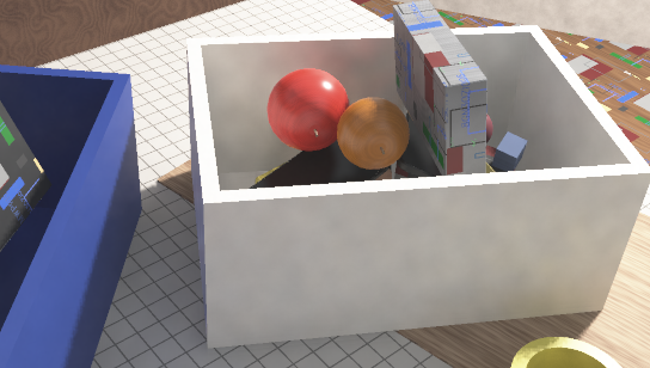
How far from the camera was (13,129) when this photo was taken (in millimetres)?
717

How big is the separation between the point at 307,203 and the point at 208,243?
0.284ft

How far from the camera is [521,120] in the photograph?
943 millimetres

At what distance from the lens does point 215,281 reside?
2.321ft

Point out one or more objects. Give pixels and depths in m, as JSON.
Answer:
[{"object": "block", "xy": [509, 152], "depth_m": 0.822}]

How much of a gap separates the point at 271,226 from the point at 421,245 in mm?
134

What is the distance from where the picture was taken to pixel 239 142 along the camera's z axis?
927 millimetres

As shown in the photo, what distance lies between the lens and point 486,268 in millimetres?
758

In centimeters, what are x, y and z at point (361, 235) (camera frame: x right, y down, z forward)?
(3.0, 4.3, 70.5)

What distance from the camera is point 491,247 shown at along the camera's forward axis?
74.3 cm

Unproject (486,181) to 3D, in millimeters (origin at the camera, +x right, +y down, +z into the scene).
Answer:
(133, -3, 696)

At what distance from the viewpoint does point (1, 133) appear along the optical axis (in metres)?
0.704

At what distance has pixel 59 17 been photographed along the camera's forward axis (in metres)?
1.093
